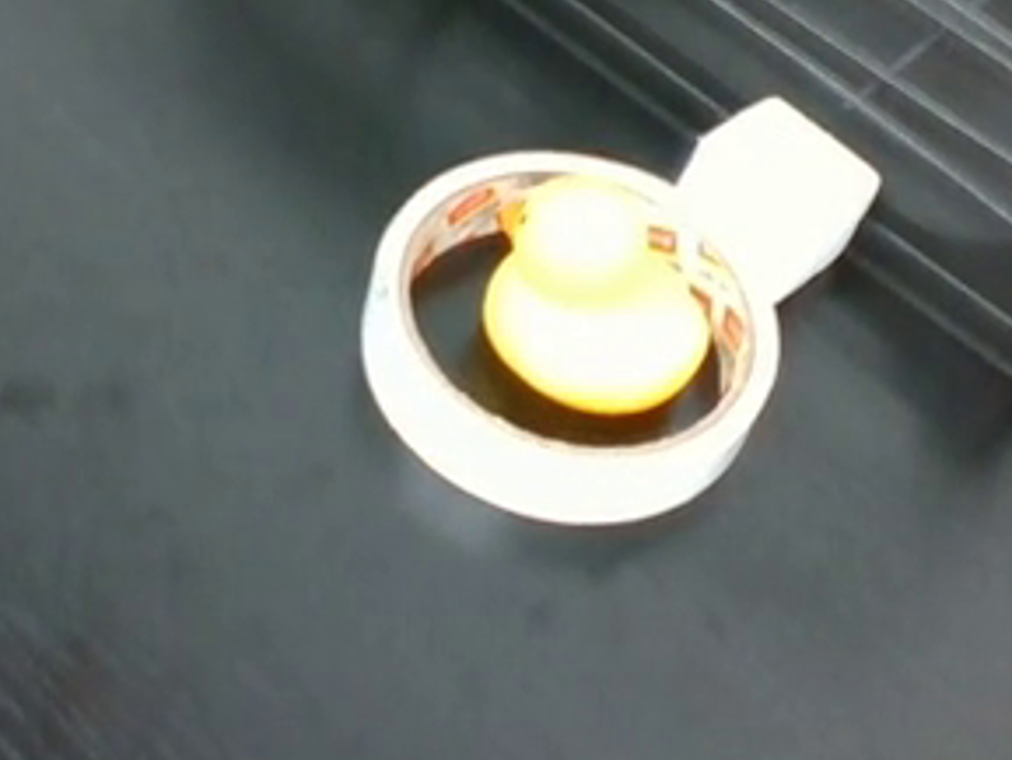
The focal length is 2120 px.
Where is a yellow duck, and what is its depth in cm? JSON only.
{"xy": [593, 302], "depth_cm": 47.3}
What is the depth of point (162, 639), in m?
0.434
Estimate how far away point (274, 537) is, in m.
0.453
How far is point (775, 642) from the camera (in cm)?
45.7
